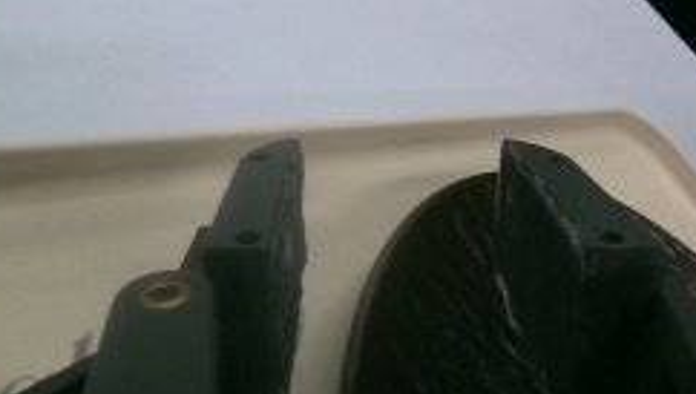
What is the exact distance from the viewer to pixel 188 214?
0.154m

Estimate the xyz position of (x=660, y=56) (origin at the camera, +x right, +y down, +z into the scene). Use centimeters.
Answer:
(22.8, -10.3, 45.0)

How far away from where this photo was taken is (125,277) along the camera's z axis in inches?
5.41

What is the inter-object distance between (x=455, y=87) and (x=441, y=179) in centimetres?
6.7

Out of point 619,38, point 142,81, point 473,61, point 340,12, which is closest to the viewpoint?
point 142,81

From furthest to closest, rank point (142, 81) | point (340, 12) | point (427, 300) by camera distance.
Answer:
1. point (340, 12)
2. point (142, 81)
3. point (427, 300)

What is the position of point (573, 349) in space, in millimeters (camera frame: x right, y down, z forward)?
(27, 18, 78)

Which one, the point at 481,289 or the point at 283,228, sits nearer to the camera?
the point at 283,228

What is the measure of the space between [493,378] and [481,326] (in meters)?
0.013

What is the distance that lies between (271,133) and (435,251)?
55 millimetres

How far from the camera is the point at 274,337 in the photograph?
7.9cm

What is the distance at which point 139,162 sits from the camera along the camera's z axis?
14.9 centimetres

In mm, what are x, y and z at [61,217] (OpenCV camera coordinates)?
(-63, 4, 136)

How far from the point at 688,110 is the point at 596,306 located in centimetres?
40.0

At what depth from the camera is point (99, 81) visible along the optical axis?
6.71 inches

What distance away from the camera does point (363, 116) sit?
224mm

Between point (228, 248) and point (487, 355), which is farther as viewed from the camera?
point (487, 355)

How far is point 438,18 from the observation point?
0.986ft

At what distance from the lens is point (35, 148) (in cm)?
13.1

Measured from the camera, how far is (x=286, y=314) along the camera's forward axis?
0.085 meters

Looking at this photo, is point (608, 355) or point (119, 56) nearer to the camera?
point (608, 355)

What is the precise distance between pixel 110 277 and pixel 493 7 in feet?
0.903
